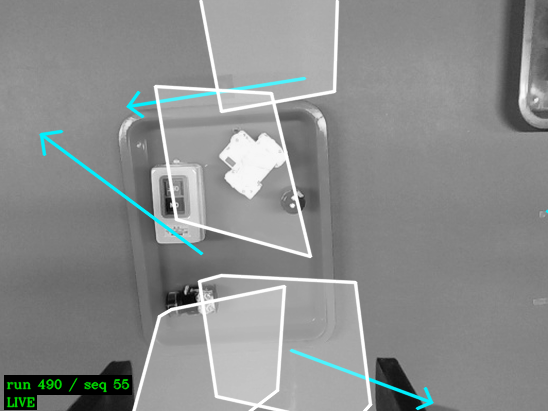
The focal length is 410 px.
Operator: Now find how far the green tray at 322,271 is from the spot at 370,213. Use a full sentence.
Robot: The real-world distance between the spot at 370,213 and the green tray at 322,271 is approximately 10.2 cm.
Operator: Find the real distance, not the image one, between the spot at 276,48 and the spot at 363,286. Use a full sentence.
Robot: The estimated distance from the spot at 363,286 to the spot at 276,48 is 34.1 cm.
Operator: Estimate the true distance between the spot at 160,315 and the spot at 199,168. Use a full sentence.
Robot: In the real scene, the spot at 160,315 and the spot at 199,168 are separated by 21.5 cm, point to point.
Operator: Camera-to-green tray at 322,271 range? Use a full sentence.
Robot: The green tray at 322,271 lies at roughly 54.3 cm from the camera.
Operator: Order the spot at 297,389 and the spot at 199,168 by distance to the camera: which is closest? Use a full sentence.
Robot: Looking at the spot at 297,389 and the spot at 199,168, the camera sits closer to the spot at 199,168.
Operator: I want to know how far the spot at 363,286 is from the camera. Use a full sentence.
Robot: The spot at 363,286 is at a depth of 57.5 cm.
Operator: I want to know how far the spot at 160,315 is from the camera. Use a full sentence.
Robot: As far as I can tell, the spot at 160,315 is 57.1 cm from the camera.
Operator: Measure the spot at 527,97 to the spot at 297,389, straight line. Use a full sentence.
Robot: A straight line from the spot at 527,97 to the spot at 297,389 would be 50.7 cm long.
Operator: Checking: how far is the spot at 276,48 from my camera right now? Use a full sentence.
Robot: The spot at 276,48 lies at roughly 52.7 cm from the camera.
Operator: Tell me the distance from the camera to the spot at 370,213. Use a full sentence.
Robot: The spot at 370,213 is at a depth of 55.8 cm.
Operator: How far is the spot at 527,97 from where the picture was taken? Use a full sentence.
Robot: The camera's distance to the spot at 527,97 comes out to 51.4 cm.
